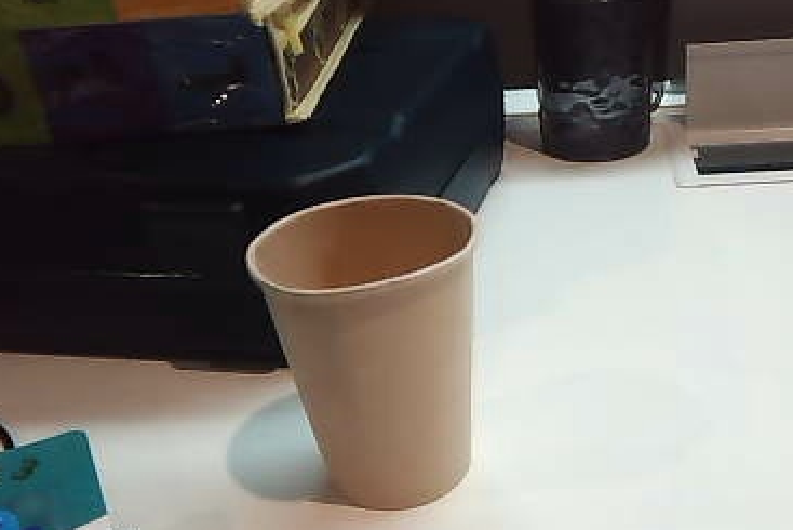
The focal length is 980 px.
How much jaw opening does the beige paper cup require?
Answer: About 2.4 inches.
Tell me how far into the scene the beige paper cup sits, measured from the camera.
Answer: About 12.1 inches.
Need to know how long the beige paper cup is before moving on.
Answer: About 4.3 inches.
